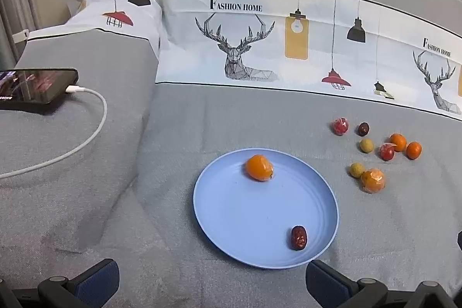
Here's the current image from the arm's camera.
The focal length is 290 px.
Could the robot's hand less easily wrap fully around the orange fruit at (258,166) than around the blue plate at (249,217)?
no
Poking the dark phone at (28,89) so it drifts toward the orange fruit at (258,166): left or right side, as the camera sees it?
left
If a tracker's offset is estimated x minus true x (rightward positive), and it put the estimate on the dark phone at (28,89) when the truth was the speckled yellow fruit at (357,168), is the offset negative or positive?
negative
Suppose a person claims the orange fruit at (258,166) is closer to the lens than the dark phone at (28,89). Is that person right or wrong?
wrong
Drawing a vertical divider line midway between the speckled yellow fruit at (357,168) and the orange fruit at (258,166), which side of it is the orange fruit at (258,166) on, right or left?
left
